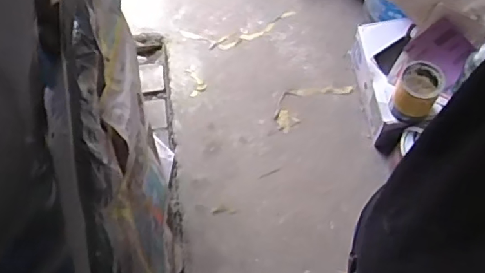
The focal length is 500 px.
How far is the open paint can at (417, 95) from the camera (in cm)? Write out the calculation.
Opposite edges: (431, 63), (401, 121)
Real span ≈ 17.4 cm
Span in the image = √((431 - 401)² + (121 - 63)²) = 65 px
Distance from the camera = focal length × real span / span in the image = 500 × 17.4 / 65 = 133.8 cm
